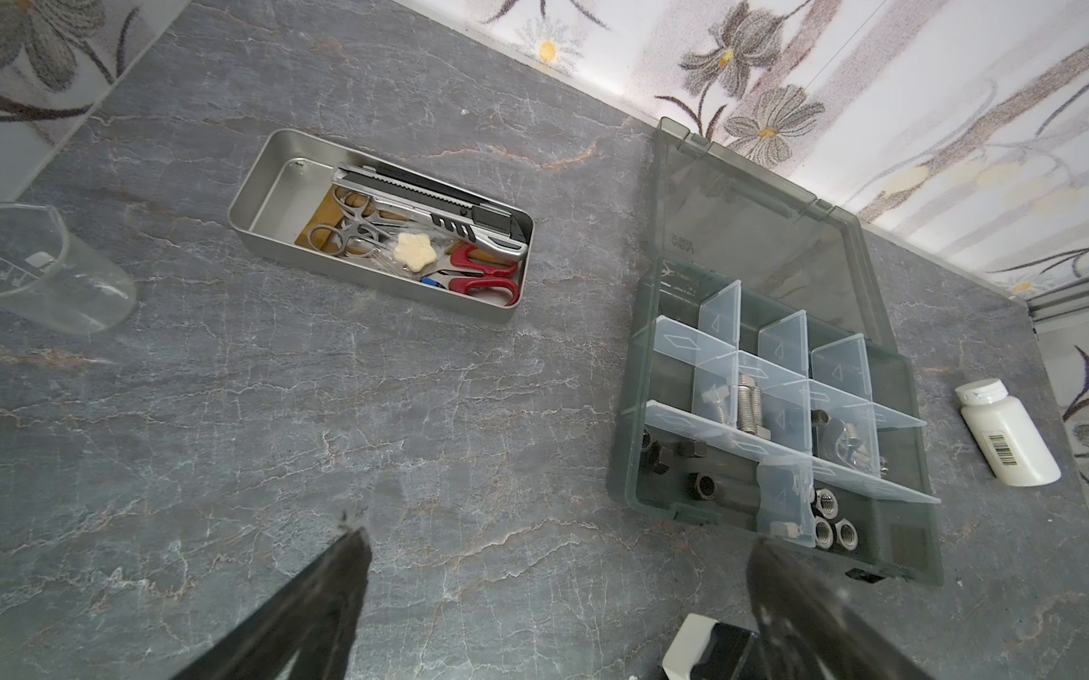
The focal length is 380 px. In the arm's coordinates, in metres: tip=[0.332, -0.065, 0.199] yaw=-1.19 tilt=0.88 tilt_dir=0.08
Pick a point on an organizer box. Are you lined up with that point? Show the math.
Organizer box: at (760, 252)
Where the gripper would land if lowered straight down: (462, 510)
Offset right in the image: about 0.306 m
Offset up in the image: about 0.246 m
Image right, in the arm's axes = (cos(yaw), sin(yaw)) = (cos(-1.19), sin(-1.19)) = (0.372, -0.928)
Image up, in the arm's axes = (-sin(yaw), cos(yaw)) = (0.928, 0.372)
Move = offset right * image right + offset up * image up = 0.306 * (0.372, -0.928) + 0.246 * (0.928, 0.372) = (0.342, -0.192) m
Target = tip + move = (0.332, -0.065) + (0.342, -0.192) = (0.674, -0.257) m
Distance to move = sqrt(0.342^2 + (-0.192)^2) = 0.392 m
Lined up (within 0.02 m)? 0.392 >= 0.02, so no
